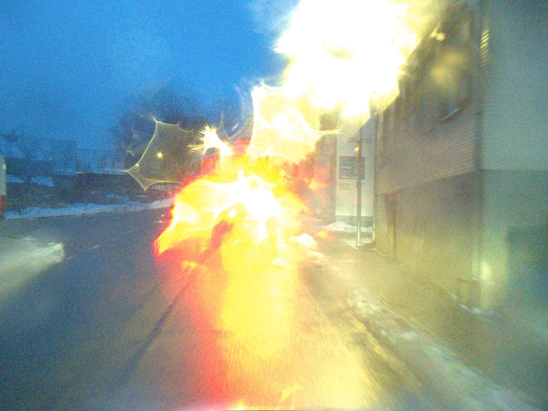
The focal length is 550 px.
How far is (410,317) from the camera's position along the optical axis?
699cm

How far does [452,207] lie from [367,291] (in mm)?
1905

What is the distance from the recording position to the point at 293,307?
27.1 ft

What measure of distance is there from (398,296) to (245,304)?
233cm

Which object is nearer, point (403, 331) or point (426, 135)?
point (403, 331)

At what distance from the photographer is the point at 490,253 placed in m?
7.46

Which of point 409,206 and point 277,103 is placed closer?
point 409,206

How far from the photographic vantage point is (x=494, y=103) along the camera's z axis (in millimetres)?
7502

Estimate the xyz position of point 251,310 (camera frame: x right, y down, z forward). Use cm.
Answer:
(-32, 144, 796)

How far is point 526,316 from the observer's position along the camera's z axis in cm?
703

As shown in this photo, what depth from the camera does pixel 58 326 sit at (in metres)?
6.85

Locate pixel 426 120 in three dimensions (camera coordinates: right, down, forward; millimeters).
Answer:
(2996, -1597, 10915)

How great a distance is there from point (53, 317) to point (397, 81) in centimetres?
937

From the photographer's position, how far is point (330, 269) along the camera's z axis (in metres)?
11.9

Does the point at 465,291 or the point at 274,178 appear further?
the point at 274,178

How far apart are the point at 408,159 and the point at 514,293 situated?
539 cm

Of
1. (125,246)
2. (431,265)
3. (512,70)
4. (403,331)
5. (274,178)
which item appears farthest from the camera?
(274,178)

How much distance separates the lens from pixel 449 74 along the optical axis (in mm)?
9360

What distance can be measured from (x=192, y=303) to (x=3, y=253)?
7033 millimetres

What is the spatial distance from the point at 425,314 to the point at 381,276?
10.9 ft

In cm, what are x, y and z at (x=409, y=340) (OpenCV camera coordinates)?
(150, 143, 617)

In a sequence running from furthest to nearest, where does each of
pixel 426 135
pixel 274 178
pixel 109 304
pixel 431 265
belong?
pixel 274 178 > pixel 426 135 > pixel 431 265 > pixel 109 304

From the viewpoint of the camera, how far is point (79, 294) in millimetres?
9035
